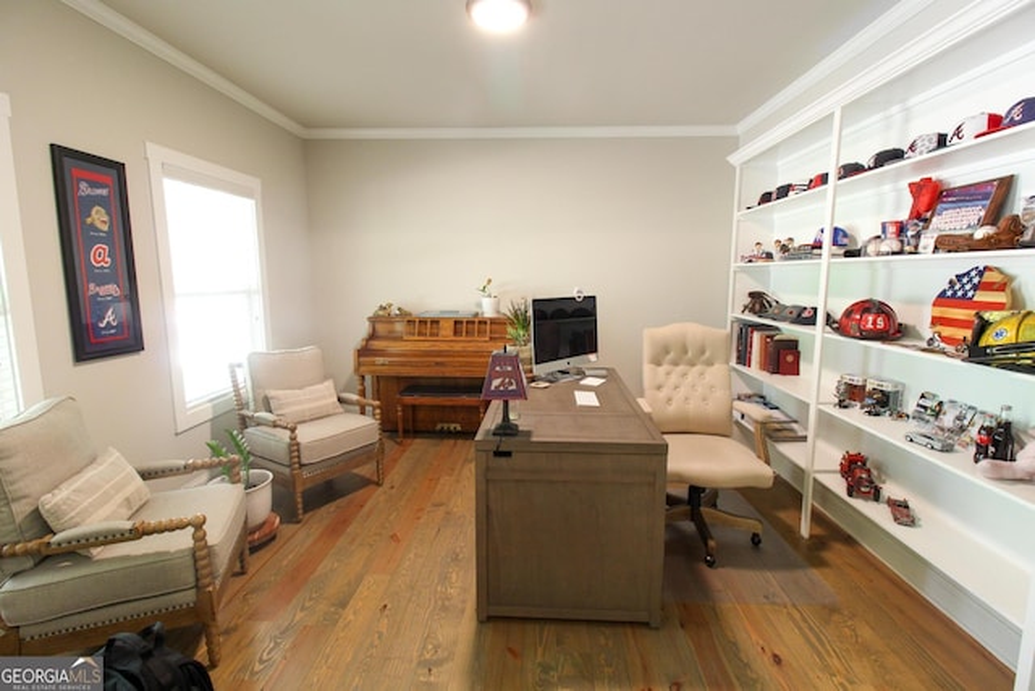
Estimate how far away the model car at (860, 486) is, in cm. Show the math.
Opposite edges: (845, 487), (881, 487)
Actual size ≈ 16.7 cm
Size in the image = 881 - 845 = 36 px
Focal length ≈ 470 px
Distance from the camera = focal length · actual size / size in the image = 470 · 16.7 / 36 = 218.0 cm
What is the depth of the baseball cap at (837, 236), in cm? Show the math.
Opposite edges: (811, 241), (849, 241)
Actual size ≈ 19.7 cm
Size in the image = 849 - 811 = 38 px
Distance from the camera = focal length · actual size / size in the image = 470 · 19.7 / 38 = 243.7 cm
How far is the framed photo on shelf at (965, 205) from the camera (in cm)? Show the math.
Opposite edges: (928, 228), (1013, 176)
Actual size ≈ 39.1 cm
Size in the image = √((1013 - 928)² + (228 - 176)²) = 100 px
Distance from the camera = focal length · actual size / size in the image = 470 · 39.1 / 100 = 183.8 cm
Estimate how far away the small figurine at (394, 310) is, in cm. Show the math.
Opposite edges: (372, 314), (412, 314)
Actual size ≈ 35.5 cm
Size in the image = 412 - 372 = 40 px
Distance from the camera = focal length · actual size / size in the image = 470 · 35.5 / 40 = 417.1 cm
